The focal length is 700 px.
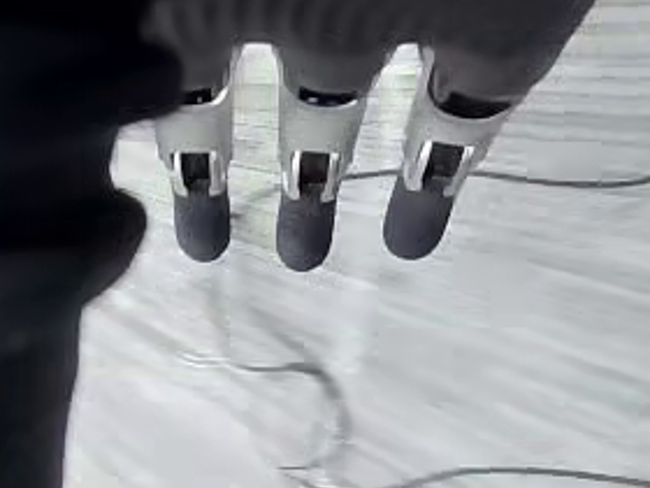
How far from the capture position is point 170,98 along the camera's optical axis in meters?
0.068

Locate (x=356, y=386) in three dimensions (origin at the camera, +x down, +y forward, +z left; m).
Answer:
(0.198, 0.982, -0.046)

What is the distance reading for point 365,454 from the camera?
0.959 metres

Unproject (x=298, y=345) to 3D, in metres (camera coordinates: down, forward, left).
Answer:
(0.153, 1.072, 0.039)

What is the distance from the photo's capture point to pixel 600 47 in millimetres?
784

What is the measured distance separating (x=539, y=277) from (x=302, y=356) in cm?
38.6

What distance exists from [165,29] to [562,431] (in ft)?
2.542

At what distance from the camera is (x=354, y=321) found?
99.3 centimetres

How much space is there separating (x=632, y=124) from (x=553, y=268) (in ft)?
0.487

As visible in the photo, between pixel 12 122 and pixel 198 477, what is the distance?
1.300 metres

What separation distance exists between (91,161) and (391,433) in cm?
91.1

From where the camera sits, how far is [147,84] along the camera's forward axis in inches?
2.48

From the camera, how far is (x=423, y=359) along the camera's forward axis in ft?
2.966

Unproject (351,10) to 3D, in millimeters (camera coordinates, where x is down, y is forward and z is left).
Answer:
(-24, 82, -2)

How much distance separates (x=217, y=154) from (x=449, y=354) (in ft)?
2.527

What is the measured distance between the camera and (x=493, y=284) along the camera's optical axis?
844 mm

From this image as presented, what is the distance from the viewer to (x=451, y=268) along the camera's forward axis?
0.885m

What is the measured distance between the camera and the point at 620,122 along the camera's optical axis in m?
0.762
